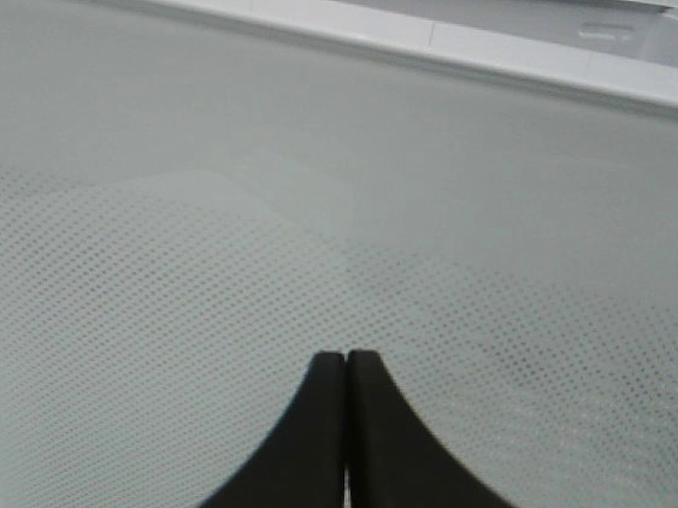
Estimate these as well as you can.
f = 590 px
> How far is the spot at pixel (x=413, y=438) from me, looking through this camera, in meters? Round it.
0.08
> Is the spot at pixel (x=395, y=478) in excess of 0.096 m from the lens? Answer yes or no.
no
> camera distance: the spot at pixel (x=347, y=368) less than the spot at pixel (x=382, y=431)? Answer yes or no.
no
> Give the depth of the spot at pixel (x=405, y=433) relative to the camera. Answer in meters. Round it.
0.09
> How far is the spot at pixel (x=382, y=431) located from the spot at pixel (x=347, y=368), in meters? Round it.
0.02
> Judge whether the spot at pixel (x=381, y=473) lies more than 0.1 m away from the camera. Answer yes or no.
no
